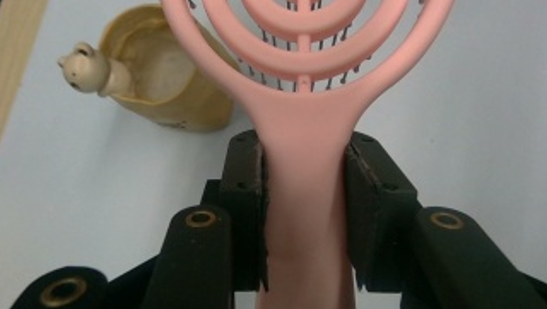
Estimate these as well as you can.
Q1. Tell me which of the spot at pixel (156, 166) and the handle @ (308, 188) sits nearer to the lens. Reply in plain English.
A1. The handle @ (308, 188) is closer to the camera.

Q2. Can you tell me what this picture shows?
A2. A black gripper is holding a pink vented hairbrush by its handle above a pale surface, with a yellowish cup decorated with a small animal figure nearby.

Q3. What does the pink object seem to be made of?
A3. It seems to be made of plastic.

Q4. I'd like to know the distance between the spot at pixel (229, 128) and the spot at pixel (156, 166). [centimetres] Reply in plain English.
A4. Best guess: 6.8 cm.

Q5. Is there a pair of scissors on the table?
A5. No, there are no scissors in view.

